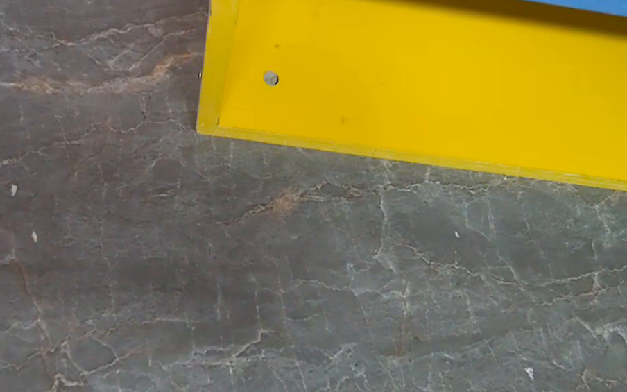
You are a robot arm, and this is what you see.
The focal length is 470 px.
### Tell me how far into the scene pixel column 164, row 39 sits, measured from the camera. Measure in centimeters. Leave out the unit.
29.7

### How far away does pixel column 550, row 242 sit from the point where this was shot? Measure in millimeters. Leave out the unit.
328

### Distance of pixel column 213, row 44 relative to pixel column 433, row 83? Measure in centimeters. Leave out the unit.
17.1

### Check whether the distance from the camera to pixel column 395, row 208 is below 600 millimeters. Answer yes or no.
Yes.

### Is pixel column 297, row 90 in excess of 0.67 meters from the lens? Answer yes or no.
No.

